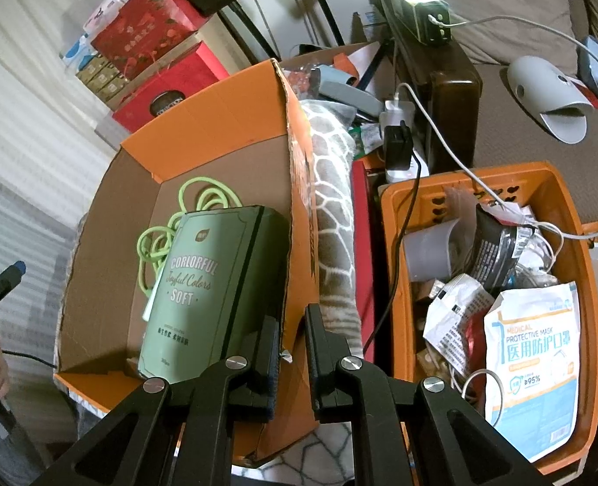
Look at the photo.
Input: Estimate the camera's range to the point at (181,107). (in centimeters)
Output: 25 cm.
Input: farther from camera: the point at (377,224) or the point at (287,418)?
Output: The point at (377,224), it's more distant.
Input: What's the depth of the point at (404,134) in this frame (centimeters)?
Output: Its depth is about 36 cm.
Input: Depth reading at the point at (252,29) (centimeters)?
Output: Somewhere near 63 cm.
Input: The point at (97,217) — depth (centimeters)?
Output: It's 25 cm away.
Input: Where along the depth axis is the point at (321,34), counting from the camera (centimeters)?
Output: Roughly 81 cm from the viewpoint.
